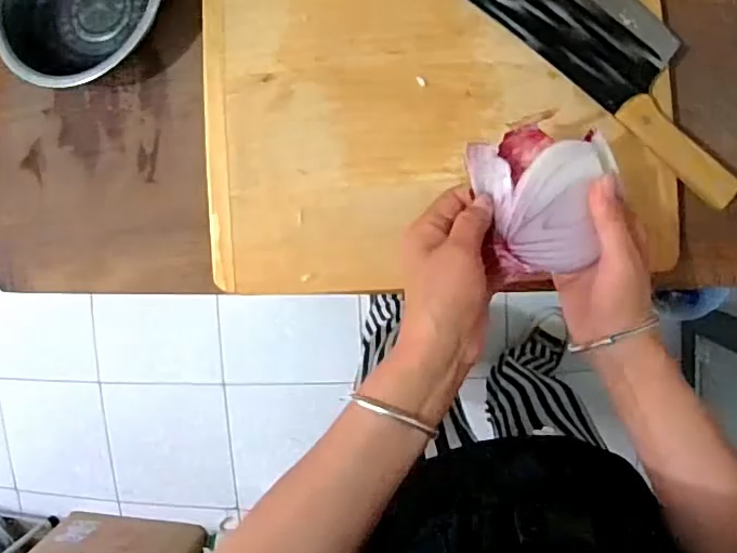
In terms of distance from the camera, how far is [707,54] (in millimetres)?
509

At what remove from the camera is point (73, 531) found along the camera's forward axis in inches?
50.73

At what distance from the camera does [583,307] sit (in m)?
0.42

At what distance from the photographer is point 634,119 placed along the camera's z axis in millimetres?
478

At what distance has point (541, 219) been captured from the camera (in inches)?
15.33

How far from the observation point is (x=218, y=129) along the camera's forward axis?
0.51 metres

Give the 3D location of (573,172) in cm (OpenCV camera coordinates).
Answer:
(12.5, -6.3, 38.9)

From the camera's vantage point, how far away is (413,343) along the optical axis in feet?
1.26

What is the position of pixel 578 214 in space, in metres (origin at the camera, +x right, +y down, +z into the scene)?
(0.130, -0.037, 0.396)

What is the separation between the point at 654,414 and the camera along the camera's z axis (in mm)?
383

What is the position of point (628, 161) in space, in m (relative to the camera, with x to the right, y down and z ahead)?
(0.207, -0.090, 0.494)

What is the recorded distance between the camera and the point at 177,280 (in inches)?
21.46
